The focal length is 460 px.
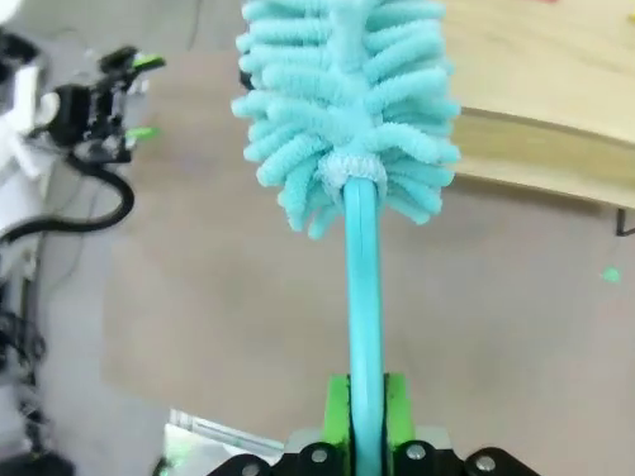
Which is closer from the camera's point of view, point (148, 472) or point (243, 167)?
point (243, 167)

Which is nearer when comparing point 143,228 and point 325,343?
point 325,343

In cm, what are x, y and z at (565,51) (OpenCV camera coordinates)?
(17.1, -13.5, 27.0)

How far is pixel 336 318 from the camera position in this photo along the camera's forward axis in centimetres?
64.1

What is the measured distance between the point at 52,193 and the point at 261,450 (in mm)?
1787

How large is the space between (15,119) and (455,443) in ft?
2.337

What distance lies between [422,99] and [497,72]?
19.6 centimetres

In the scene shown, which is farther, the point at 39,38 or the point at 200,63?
the point at 39,38

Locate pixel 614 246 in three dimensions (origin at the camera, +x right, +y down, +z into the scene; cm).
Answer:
(41.2, 0.6, 54.5)

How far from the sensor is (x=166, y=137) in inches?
29.29

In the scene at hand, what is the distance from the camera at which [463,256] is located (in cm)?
60.2

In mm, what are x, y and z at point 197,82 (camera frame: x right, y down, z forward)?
(-207, -267, 737)

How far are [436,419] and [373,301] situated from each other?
54.6 centimetres

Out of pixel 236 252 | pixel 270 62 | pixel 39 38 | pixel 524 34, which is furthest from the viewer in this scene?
pixel 39 38

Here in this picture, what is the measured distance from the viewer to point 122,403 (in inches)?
69.23

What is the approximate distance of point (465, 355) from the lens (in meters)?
0.588

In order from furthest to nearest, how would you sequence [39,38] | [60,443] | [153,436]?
1. [39,38]
2. [60,443]
3. [153,436]

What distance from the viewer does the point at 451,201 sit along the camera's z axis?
0.613 m

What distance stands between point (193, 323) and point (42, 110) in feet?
1.293

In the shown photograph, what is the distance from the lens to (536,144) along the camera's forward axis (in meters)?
0.438

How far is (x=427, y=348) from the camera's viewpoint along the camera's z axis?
23.74 inches

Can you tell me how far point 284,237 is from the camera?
2.203 ft

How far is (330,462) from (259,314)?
1.919ft
